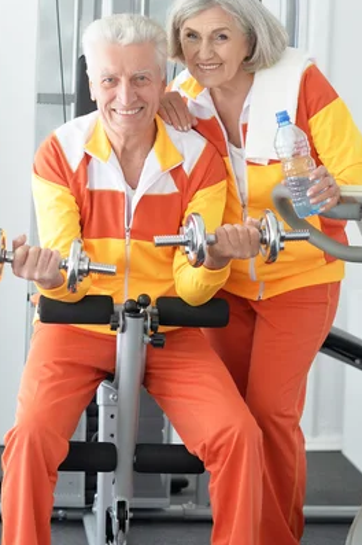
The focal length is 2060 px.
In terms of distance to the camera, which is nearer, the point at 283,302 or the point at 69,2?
the point at 283,302

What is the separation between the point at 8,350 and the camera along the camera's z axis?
748 cm

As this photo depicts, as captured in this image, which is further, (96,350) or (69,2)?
(69,2)

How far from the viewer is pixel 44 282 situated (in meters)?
4.29

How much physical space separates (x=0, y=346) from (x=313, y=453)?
48.8 inches

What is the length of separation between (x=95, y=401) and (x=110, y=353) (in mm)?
1519

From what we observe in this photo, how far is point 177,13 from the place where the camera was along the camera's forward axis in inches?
188

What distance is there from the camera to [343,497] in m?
6.74

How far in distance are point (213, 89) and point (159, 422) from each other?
159cm

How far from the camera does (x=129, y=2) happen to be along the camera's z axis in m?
5.40

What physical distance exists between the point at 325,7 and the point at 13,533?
137 inches

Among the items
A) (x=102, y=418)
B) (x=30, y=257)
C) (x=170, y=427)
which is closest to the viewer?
(x=30, y=257)

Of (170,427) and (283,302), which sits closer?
(283,302)

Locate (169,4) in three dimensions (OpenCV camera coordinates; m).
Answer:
(-0.03, -0.79, 6.10)

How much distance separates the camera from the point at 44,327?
477 centimetres

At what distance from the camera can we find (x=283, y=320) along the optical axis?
4.83m

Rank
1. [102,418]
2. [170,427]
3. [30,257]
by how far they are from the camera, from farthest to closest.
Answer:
[170,427] → [102,418] → [30,257]

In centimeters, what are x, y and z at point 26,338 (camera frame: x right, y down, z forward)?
(-48, 21, 643)

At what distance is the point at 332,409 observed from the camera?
7794mm

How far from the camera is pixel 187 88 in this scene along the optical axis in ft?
16.3

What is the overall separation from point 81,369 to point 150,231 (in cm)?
35

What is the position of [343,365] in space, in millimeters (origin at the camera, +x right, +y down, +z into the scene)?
(606, 348, 7678)

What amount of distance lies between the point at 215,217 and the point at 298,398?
1.82 ft
